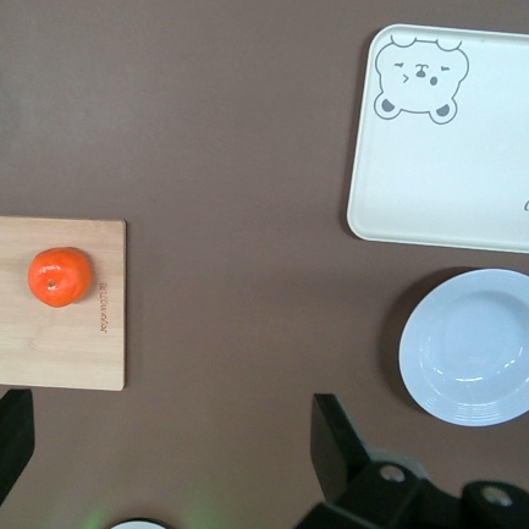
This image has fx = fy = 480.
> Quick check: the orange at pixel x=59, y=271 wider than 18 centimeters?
no
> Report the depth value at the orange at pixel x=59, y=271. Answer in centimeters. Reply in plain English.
57.0 centimeters from the camera.
